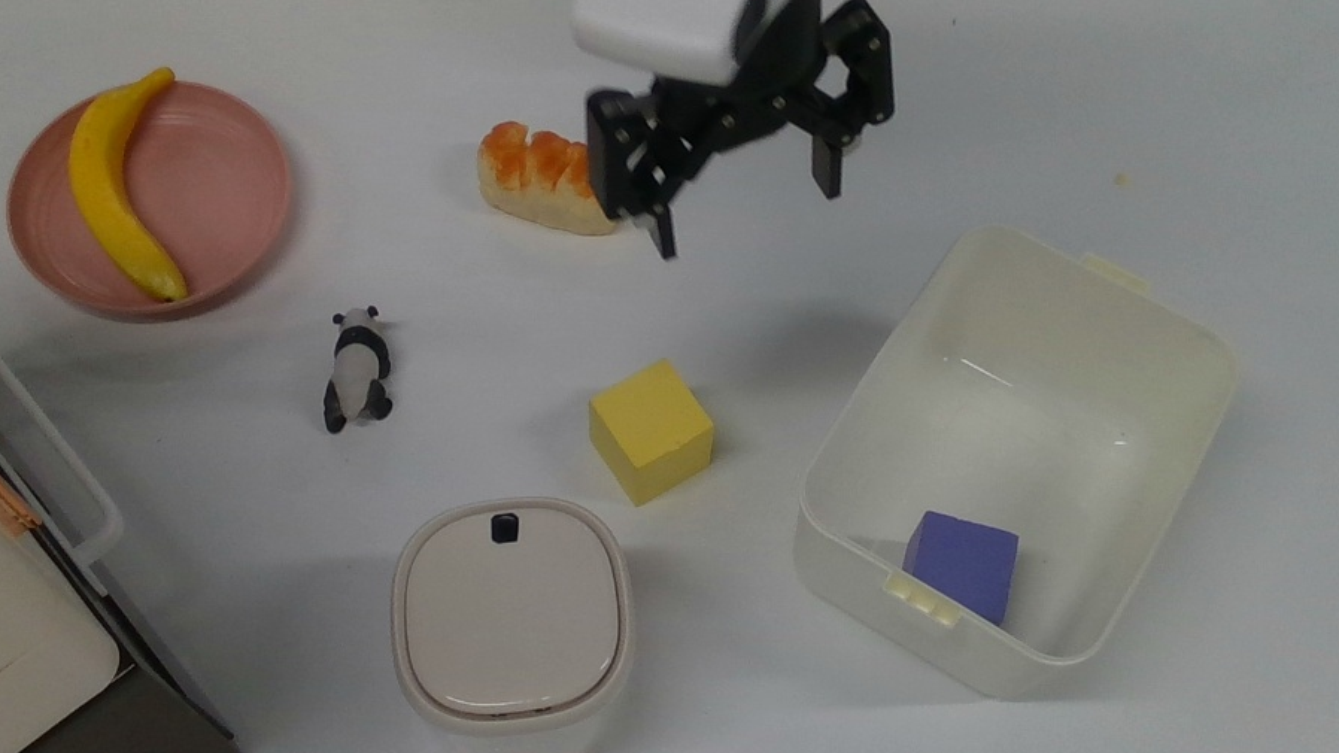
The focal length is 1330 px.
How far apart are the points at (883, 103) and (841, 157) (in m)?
0.039
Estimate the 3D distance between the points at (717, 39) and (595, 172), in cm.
16.5
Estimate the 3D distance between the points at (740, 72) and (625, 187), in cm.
8.9
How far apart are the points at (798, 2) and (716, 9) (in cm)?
7.2
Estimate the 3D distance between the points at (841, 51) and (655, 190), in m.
0.107
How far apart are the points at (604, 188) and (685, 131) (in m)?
0.046
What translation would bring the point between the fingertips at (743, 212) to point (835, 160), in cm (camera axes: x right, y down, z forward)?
4.5, -2.2, -2.4
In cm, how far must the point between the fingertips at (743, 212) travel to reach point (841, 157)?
5.7
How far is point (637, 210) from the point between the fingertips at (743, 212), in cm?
6.1
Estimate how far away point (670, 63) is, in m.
0.491
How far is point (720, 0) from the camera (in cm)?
48.1
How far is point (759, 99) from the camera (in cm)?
60.8
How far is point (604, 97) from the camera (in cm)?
59.6
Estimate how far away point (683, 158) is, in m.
0.615
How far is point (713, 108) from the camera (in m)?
0.600
